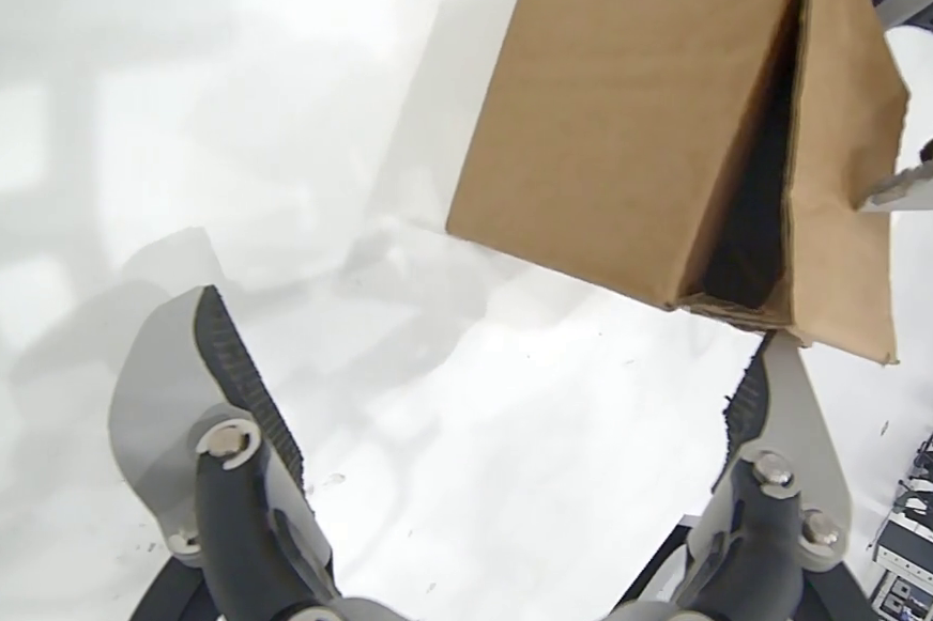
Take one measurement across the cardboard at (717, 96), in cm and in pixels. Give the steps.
Physical size ≈ 10.8 cm
Edges: (503, 44), (898, 141)
Size in the image = √((898 − 503)² + (141 − 44)²) = 407 px
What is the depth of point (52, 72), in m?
0.091
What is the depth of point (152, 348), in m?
0.091
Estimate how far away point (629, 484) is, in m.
0.282
